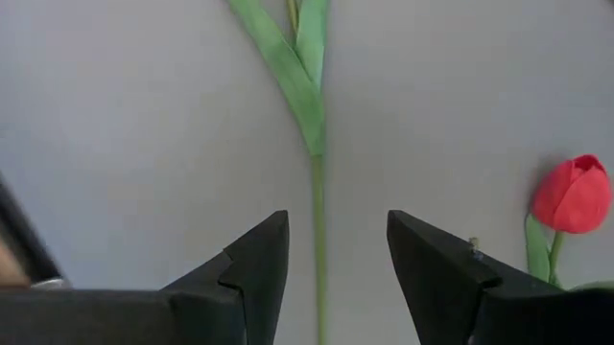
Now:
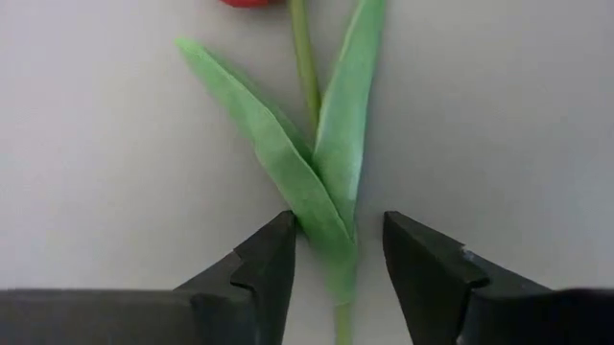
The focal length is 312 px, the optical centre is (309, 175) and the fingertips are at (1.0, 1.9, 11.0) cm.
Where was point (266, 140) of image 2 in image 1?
[267, 37]
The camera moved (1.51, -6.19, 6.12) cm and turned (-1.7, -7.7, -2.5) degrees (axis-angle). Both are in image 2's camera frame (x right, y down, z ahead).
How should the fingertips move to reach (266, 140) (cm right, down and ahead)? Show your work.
Match in image 1: (267, 37)
Lens distortion: small
With the camera's turn undone = (267, 37) rotated by (1.7, 7.7, 2.5) degrees = (315, 26)
Parallax in y = 26 − 140 = -114 px
Pixels from centre = 26 − 175 = -149 px
Depth = (focal length × move down − pixels from centre × move ahead) / parallax = (312 × (-6.19) − (-149) × 6.12) / (-114) = (-1931.28 − (-911.88)) / (-114) = -1019.4 / (-114) = 8.9 cm
Right of the camera = (x − centre x) × depth / focal length = (266 − 309) × 8.9 / 312 = -1.2 cm
Down from the camera = (y − centre y) × depth / focal length = (140 − 175) × 8.9 / 312 = -1.0 cm
From the fingertips = (right, down, depth) − fingertips = (-1.2, -1.0, 8.9) − (1.0, 1.9, 11.0) = (-2.2, -2.9, -2.1) cm
Between the fingers? no
